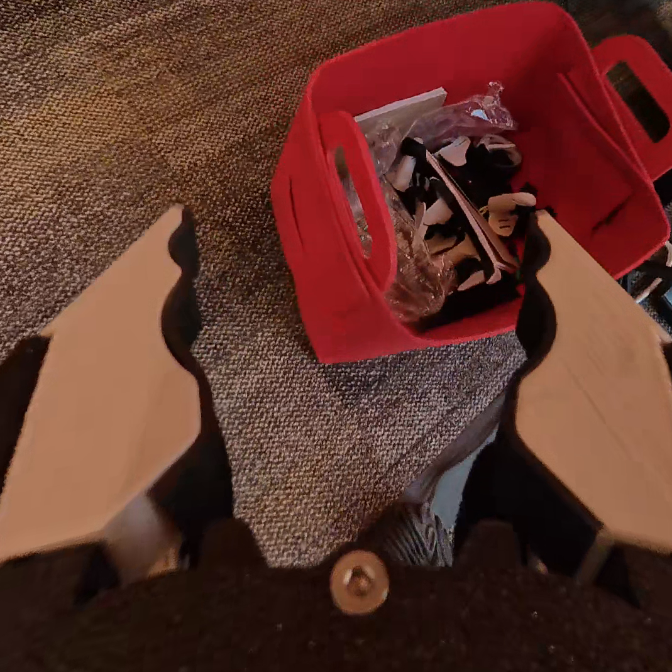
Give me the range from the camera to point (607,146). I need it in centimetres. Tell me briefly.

The distance from the camera to point (607,146) is 60 cm.

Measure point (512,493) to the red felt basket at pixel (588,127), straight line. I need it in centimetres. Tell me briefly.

The Euclidean distance from point (512,493) to the red felt basket at pixel (588,127) measures 71 cm.

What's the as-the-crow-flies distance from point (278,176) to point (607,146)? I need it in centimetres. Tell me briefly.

The 3D distance between point (278,176) and point (607,146) comes to 43 cm.

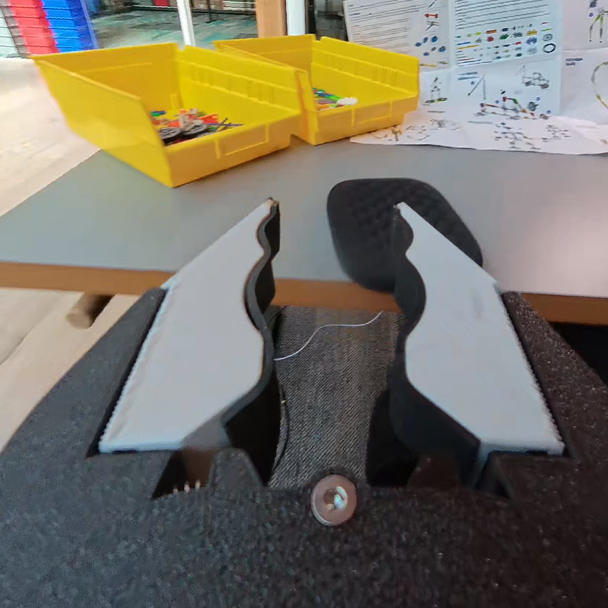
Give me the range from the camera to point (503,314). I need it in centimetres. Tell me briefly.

The distance from the camera to point (503,314) is 8 cm.

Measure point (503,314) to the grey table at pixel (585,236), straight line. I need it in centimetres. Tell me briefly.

The Euclidean distance from point (503,314) to the grey table at pixel (585,236) measures 38 cm.

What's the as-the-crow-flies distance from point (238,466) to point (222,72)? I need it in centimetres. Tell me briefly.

The 3D distance between point (238,466) and point (222,72) comes to 64 cm.

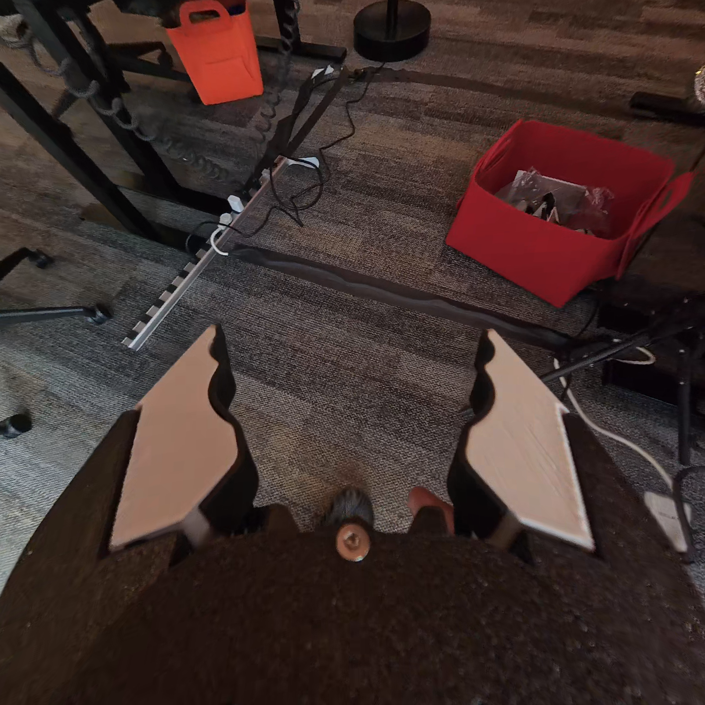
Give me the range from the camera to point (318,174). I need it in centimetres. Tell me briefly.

The distance from the camera to point (318,174) is 119 cm.

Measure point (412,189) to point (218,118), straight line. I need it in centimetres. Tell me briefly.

The Euclidean distance from point (412,189) to point (218,118) measures 99 cm.

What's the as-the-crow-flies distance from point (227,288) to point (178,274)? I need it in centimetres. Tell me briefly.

The 3D distance between point (227,288) and point (178,274) comes to 20 cm.

